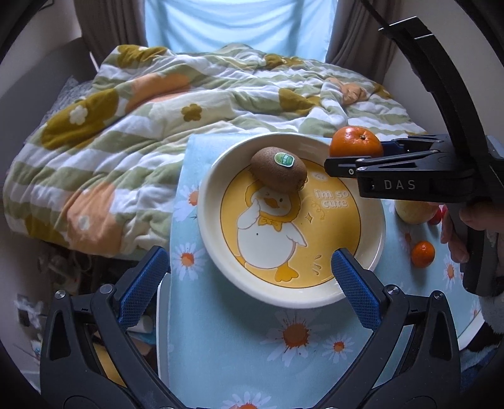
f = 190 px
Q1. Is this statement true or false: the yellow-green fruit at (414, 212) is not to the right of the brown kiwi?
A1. false

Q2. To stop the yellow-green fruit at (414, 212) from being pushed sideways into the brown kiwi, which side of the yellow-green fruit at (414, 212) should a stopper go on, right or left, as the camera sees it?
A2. left

